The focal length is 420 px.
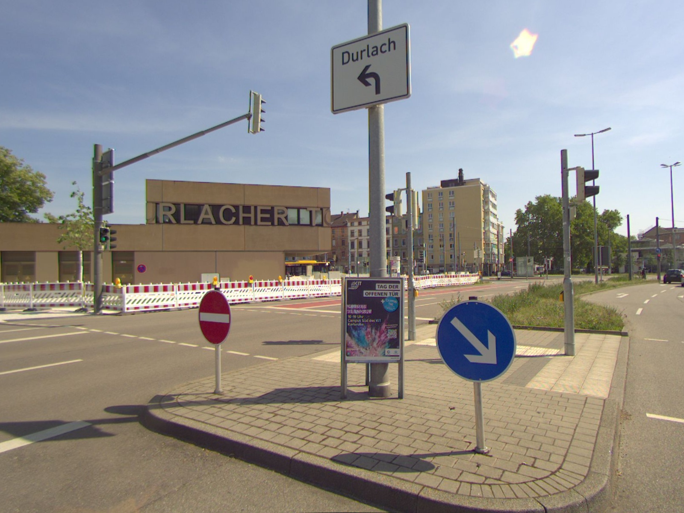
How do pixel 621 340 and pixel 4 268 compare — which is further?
pixel 4 268

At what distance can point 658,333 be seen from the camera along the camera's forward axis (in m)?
9.23

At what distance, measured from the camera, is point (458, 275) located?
40078 mm

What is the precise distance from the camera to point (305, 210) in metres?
32.1

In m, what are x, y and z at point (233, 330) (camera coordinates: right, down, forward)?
(-2.53, 1.65, 9.85)

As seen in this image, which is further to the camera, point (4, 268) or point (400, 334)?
point (4, 268)

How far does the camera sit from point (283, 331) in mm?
9824

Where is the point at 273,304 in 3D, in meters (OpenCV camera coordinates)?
(-2.70, 1.80, 16.60)

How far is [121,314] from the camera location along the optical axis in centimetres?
1324

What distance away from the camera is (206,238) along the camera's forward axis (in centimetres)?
2963

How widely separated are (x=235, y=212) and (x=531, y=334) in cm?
2492

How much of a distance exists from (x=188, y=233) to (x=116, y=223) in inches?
177

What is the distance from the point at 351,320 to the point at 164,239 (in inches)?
1077

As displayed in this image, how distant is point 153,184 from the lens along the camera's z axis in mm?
28756

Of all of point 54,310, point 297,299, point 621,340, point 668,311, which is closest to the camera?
point 621,340

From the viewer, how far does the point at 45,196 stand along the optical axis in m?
65.9

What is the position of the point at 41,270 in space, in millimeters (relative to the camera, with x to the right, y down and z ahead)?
(-18838, 848, 26769)

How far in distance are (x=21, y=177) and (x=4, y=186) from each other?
290 centimetres

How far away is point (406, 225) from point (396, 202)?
0.53 meters

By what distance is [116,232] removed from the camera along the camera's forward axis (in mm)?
27962

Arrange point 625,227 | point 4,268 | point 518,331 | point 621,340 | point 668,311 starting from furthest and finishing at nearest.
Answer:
point 625,227 → point 4,268 → point 668,311 → point 518,331 → point 621,340

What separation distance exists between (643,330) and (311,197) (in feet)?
81.7
